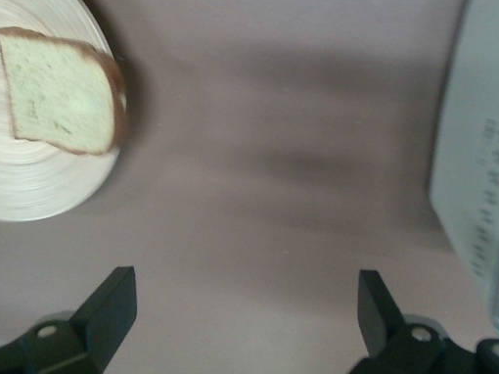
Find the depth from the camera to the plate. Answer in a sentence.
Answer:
The camera is 0.428 m from the plate.
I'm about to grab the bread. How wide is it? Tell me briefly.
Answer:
0.121 m or so.
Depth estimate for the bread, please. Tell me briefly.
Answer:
About 0.354 m from the camera.
